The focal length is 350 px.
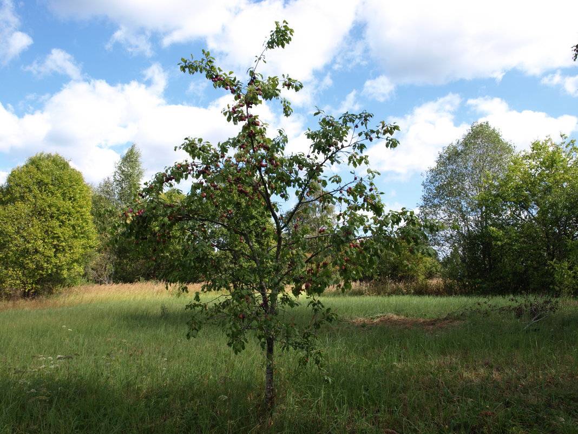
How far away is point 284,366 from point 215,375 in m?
1.11

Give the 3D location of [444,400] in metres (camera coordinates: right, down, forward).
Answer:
(1.98, 2.34, 4.53)

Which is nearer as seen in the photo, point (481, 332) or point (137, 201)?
point (137, 201)

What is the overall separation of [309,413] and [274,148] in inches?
126

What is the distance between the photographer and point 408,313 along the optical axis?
1163 cm

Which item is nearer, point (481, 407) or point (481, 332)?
point (481, 407)

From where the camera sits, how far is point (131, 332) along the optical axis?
29.0 feet

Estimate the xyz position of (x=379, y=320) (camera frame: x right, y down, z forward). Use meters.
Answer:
(2.66, 3.05, 10.45)

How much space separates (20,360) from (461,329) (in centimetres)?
902

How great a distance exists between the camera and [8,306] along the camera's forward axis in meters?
17.4

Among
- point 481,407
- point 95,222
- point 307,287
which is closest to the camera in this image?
point 307,287

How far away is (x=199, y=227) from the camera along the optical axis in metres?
4.43

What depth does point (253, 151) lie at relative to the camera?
4.28 metres

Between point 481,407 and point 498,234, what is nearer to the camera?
point 481,407

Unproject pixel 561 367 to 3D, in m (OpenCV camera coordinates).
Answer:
(4.15, 2.29, 5.40)

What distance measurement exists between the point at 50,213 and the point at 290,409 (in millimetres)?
20126

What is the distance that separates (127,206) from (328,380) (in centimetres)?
325

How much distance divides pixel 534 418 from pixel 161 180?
519 centimetres

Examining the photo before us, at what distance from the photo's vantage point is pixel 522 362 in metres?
5.69

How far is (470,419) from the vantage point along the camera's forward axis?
4.08m

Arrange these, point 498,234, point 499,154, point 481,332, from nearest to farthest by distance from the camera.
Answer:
point 481,332 → point 498,234 → point 499,154

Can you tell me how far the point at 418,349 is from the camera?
6.63m

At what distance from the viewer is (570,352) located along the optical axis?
6.03m
